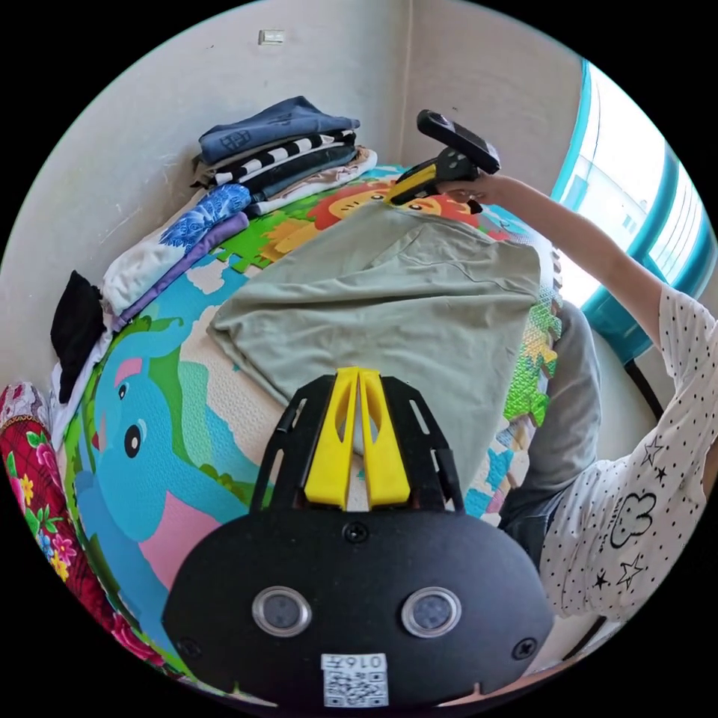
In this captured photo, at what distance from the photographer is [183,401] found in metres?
0.26

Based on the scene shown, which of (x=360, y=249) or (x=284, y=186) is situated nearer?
(x=360, y=249)

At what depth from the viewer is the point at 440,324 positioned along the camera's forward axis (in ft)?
0.99

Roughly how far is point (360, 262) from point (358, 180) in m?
0.62

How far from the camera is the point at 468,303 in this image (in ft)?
1.00

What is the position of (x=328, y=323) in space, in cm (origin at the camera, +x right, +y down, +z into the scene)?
(-5.0, -6.0, 29.8)

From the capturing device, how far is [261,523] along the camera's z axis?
0.04 m

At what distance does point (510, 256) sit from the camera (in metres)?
0.36

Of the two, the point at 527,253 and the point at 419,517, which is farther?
the point at 527,253

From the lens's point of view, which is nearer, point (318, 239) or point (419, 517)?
point (419, 517)

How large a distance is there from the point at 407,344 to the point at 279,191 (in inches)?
26.45

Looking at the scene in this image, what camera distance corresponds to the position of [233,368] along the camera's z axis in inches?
11.34

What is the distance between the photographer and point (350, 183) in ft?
2.08

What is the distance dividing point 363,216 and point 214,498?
64.0 cm

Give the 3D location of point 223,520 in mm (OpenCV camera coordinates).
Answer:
(-181, 199, 191)

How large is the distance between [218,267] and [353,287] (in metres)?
0.37

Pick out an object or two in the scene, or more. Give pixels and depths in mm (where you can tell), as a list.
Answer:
- light green short sleeve (389, 300): 319 mm
- cartoon play mat (149, 441)

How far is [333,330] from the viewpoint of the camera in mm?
294
